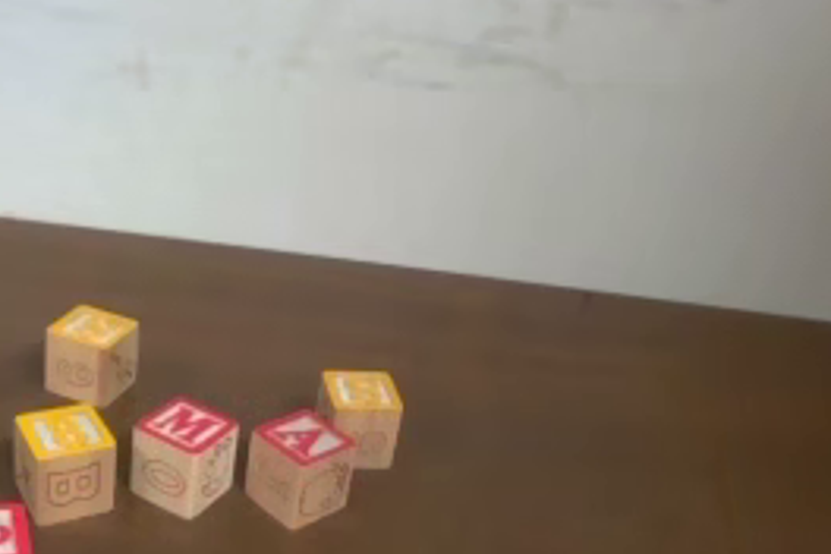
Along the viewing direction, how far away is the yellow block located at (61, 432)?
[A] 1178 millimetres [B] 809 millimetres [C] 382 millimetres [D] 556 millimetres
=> C
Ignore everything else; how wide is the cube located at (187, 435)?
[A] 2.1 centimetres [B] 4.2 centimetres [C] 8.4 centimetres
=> B
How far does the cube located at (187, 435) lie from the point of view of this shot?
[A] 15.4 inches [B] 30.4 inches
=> A
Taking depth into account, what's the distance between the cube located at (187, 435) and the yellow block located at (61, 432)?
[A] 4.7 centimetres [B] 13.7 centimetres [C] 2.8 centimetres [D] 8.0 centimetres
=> A
